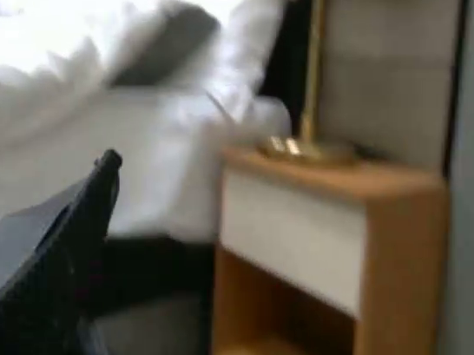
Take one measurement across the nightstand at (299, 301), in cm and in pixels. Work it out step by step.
Actual size ~ 47.2 cm
Edges: (215, 293), (436, 316)
Apparent size = sqrt((436 - 215)**2 + (316 - 293)**2) = 222 px
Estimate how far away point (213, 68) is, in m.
0.957
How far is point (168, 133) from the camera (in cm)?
83.1
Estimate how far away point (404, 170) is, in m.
0.917
